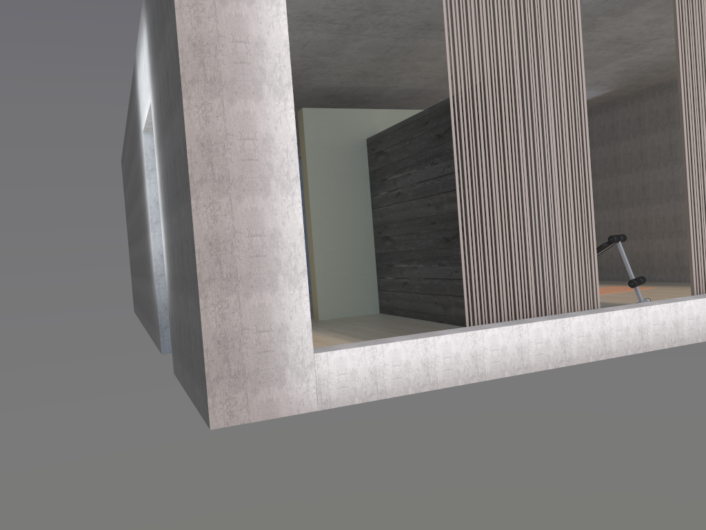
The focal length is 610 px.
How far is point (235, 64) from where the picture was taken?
3.14 meters

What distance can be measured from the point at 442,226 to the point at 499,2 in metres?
2.40

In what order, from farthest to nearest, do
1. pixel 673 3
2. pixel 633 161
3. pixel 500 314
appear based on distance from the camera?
pixel 633 161, pixel 673 3, pixel 500 314

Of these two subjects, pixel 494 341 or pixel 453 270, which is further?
pixel 453 270

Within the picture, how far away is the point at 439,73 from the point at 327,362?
4.81m

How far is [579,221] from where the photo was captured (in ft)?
13.9

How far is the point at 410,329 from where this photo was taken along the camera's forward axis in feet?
19.2

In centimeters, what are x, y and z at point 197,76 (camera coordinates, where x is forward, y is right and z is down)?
(307, -78, -95)

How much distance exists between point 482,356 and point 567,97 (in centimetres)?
192

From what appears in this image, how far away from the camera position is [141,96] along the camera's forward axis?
18.1 feet

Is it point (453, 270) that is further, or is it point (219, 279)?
point (453, 270)

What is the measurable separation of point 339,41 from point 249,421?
12.8 feet

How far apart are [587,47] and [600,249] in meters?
2.19

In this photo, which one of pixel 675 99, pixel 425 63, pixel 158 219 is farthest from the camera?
pixel 675 99

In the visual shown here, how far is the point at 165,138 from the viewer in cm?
395

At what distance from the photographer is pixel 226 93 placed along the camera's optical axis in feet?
10.2

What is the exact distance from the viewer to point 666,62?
7.38m

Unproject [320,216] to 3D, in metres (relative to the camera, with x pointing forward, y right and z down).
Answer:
(7.27, -0.38, -0.58)

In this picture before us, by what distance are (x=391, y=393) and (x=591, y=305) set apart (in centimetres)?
173

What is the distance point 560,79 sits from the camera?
419cm

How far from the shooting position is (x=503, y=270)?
401 cm

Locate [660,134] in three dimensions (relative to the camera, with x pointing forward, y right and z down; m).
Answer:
(8.60, 4.33, -1.83)

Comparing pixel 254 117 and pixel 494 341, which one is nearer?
pixel 254 117
